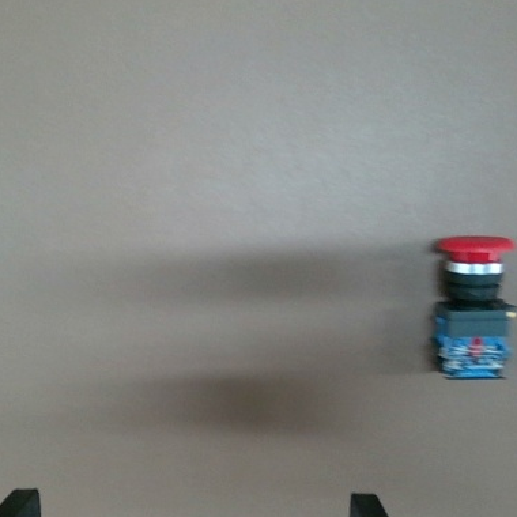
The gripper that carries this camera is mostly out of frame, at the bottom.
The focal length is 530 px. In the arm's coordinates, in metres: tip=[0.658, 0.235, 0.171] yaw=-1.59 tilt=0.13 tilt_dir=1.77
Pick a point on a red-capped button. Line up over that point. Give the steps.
Red-capped button: pixel (472, 306)
Spot straight below the gripper: (249, 369)
Error right in the picture ≈ 0.126 m
Error up in the picture ≈ 0.043 m
Picture right, in the arm's axes = (cos(yaw), sin(yaw)) = (cos(-1.59), sin(-1.59)) = (-0.019, -1.000)
Picture up, in the arm's axes = (-sin(yaw), cos(yaw)) = (1.000, -0.019)
Move = error right × picture right + error up × picture up = 0.126 × (-0.019, -1.000) + 0.043 × (1.000, -0.019) = (0.041, -0.127) m
New position = tip + move = (0.658, 0.235) + (0.041, -0.127) = (0.699, 0.108) m
Length of the move = √(0.041² + (-0.127)²) = 0.133 m
Lined up to begin with (within 0.02 m)? 0.133 ≥ 0.02, so no
